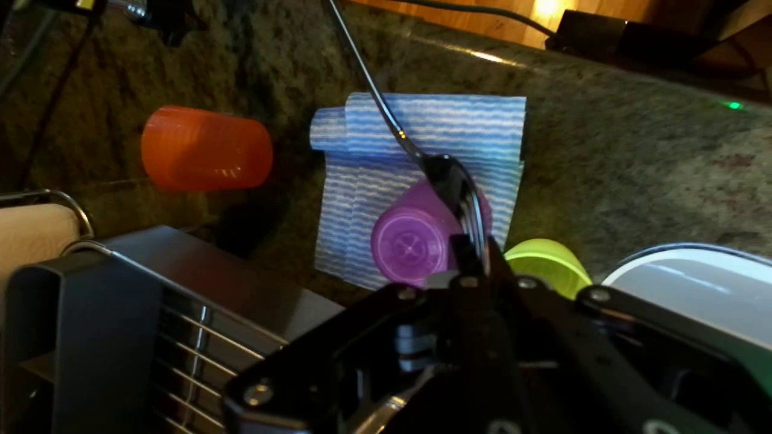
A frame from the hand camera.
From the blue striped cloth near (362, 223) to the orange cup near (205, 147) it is 0.14 m.
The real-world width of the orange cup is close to 0.07 m.
